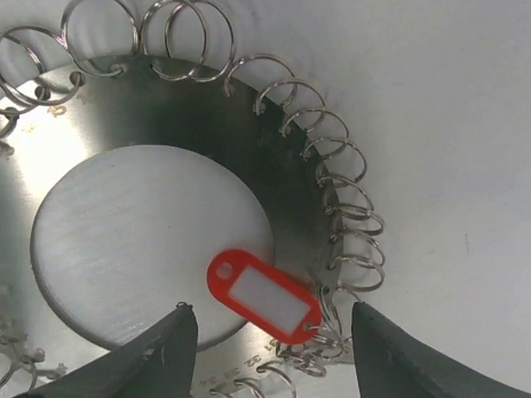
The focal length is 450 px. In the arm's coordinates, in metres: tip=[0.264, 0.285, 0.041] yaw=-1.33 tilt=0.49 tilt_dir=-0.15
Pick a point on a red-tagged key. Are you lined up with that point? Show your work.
Red-tagged key: pixel (248, 285)
Spot straight below the gripper: (261, 282)
Gap right in the picture ~ -0.005 m
Gap up in the picture ~ -0.001 m
Picture right, in the arm's axes = (cos(yaw), sin(yaw)) = (cos(-1.33), sin(-1.33)) = (0.238, -0.971)
Picture up, in the arm's axes = (-sin(yaw), cos(yaw)) = (0.971, 0.238)
Move = gap right * picture right + gap up * picture up = -0.005 * (0.238, -0.971) + (-0.001) * (0.971, 0.238) = (-0.002, 0.005) m
Goal = tip + move = (0.264, 0.285) + (-0.002, 0.005) = (0.262, 0.290) m
Length of the move = sqrt((-0.002)**2 + 0.005**2) = 0.005 m
Lined up (within 0.02 m)? 0.005 < 0.02, so yes
